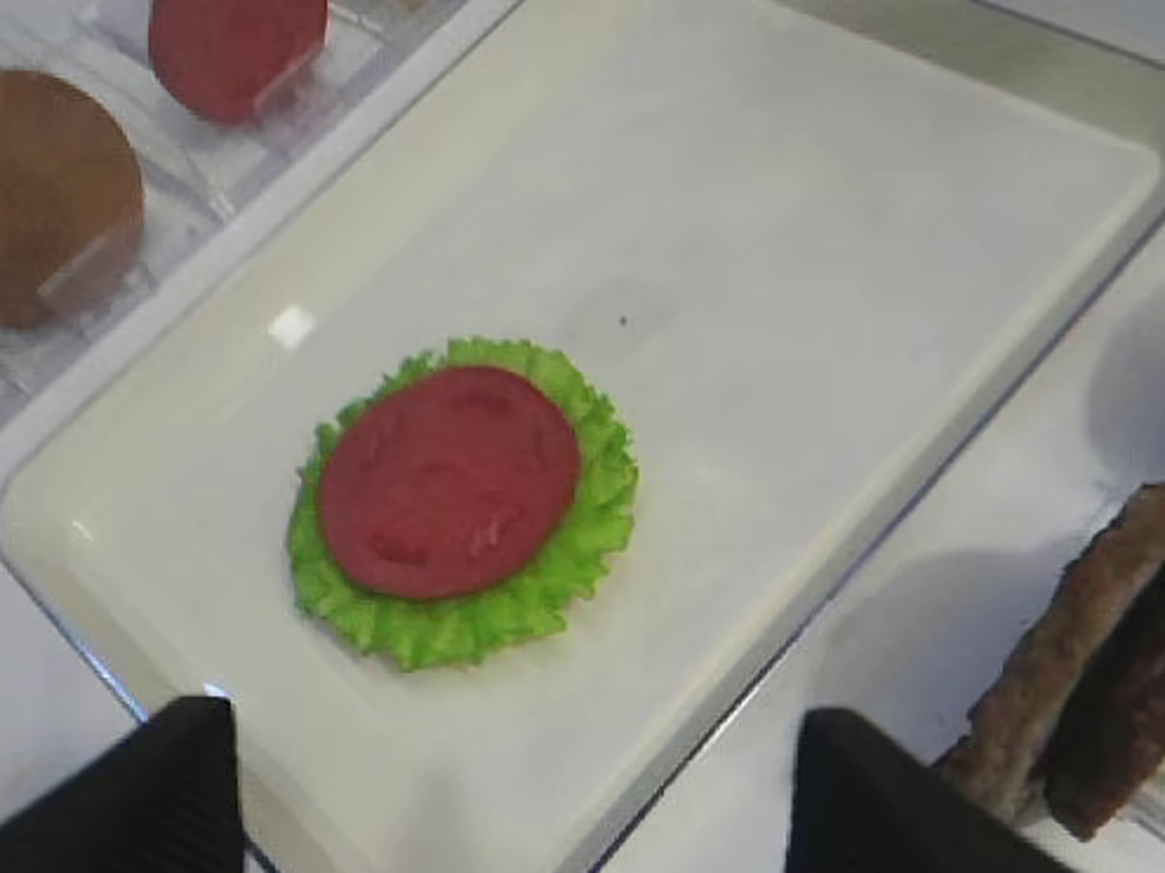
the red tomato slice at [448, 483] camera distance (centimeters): 35.2
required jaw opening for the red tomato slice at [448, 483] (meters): 0.082
